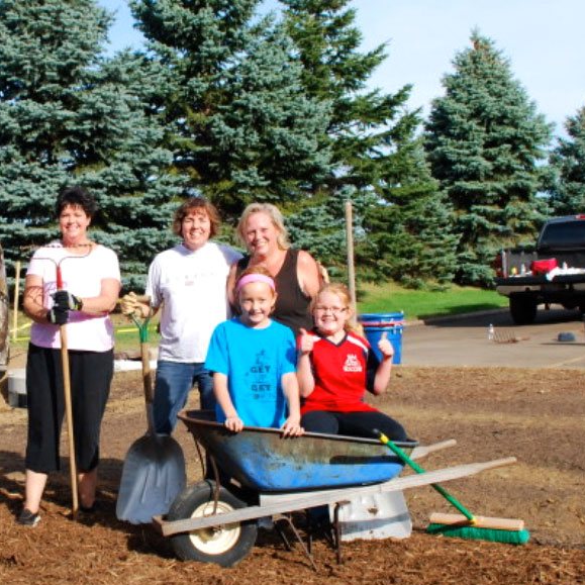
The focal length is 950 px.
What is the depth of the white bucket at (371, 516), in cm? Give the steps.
Endpoints: (338, 518), (410, 514)
True size ≈ 34.9 cm
Apparent size = √((410 − 338)² + (518 − 514)²) = 72 px
Distance = focal length × true size / apparent size = 950 × 34.9 / 72 = 460.5 cm
